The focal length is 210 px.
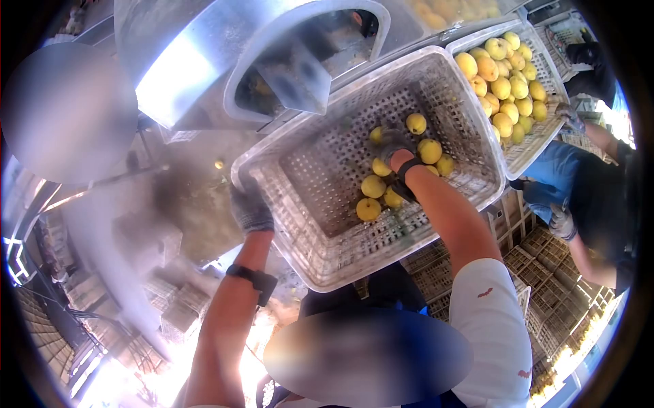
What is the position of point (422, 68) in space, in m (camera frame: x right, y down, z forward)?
(0.249, -0.327, 0.387)

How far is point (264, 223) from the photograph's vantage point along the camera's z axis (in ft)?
1.282

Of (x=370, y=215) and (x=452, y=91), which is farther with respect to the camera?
(x=370, y=215)

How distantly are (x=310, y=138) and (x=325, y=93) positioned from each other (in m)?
0.370

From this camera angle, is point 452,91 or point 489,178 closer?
point 452,91

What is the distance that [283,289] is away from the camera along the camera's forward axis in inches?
69.20

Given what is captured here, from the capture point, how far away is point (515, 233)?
1.313 metres

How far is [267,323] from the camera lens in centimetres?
181.6

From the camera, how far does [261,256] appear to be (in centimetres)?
37.0

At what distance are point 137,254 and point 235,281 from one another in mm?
2535

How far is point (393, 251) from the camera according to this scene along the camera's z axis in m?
0.437

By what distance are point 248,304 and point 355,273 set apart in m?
0.248

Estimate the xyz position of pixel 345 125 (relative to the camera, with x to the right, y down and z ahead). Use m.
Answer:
(0.075, -0.236, 0.611)

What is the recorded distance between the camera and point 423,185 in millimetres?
395

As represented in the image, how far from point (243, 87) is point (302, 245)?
0.393m

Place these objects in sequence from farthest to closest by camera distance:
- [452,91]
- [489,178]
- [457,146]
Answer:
[457,146], [489,178], [452,91]

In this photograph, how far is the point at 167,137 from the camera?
4.119ft

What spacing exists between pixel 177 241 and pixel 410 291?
2.121 meters

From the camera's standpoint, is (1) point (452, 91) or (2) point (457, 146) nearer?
(1) point (452, 91)

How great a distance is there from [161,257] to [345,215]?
2207mm

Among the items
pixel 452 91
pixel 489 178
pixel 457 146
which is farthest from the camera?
pixel 457 146

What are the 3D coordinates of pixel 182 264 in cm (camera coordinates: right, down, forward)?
(-151.0, 67.8, 184.4)

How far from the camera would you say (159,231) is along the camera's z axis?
5.646 feet
